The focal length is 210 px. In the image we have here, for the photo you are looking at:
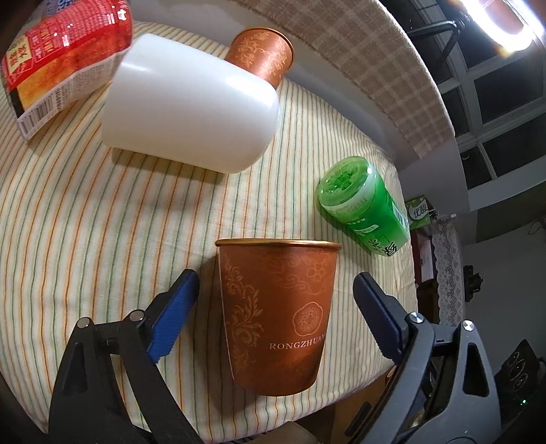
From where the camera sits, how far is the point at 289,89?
0.25 meters

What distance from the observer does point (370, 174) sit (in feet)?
0.56

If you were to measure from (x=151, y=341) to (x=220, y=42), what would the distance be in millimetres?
328

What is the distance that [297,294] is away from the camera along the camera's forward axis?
0.09 meters

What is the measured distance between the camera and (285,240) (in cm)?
8.6

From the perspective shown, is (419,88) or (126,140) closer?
(126,140)

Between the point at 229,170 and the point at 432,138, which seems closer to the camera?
the point at 229,170

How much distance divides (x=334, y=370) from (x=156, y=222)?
0.20 m

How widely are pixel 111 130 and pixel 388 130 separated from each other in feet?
1.52

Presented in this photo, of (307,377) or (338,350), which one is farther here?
(338,350)

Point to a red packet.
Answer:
(61, 58)

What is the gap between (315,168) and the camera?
22.8 centimetres

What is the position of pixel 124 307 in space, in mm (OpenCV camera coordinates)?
(-84, 51, 87)

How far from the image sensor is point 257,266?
0.284 feet

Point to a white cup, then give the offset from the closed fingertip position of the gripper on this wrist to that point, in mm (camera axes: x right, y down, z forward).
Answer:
(191, 109), offset (-39, -85, -46)

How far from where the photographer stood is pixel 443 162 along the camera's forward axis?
0.45 metres

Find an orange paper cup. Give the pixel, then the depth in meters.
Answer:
(278,307), 0.084 meters

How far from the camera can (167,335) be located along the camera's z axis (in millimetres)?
68

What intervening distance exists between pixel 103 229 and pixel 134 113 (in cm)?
6.8

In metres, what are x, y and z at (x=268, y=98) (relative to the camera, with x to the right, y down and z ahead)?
(-0.003, -0.068, 0.108)
